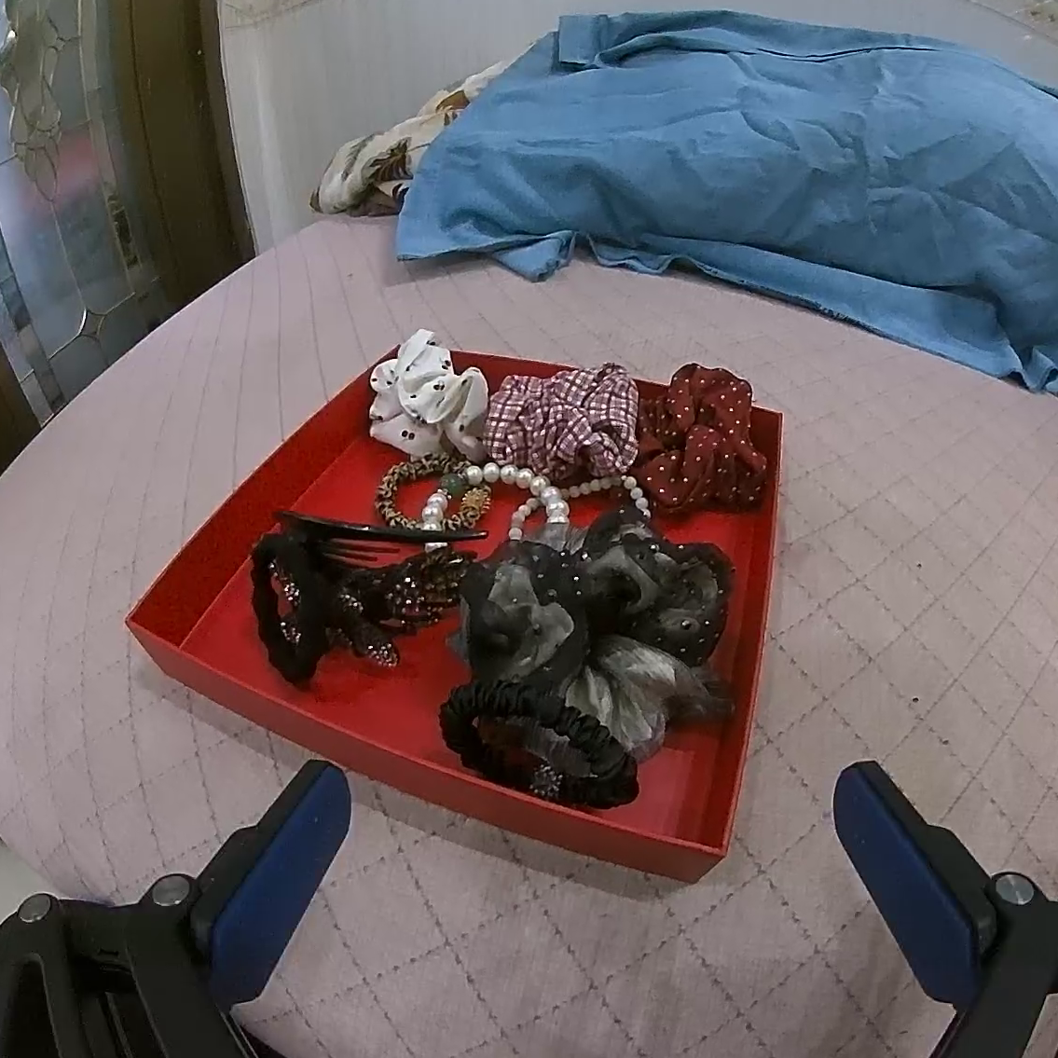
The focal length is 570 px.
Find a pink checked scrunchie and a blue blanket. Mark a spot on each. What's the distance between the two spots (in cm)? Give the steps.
Pink checked scrunchie: at (564, 426), depth ≈ 25.5 cm
Blue blanket: at (890, 182), depth ≈ 39.1 cm
Offset across the image ≈ 44.4 cm
Depth offset = 39.1 − 25.5 = 13.6 cm
Total distance = √(offset across the image² + depth offset²) = √(44.4² + 13.6²) = 46.4 cm
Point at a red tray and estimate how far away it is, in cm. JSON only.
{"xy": [373, 721], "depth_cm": 19.4}
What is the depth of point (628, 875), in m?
0.17
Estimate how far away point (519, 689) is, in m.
0.16
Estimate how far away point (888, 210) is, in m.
0.41
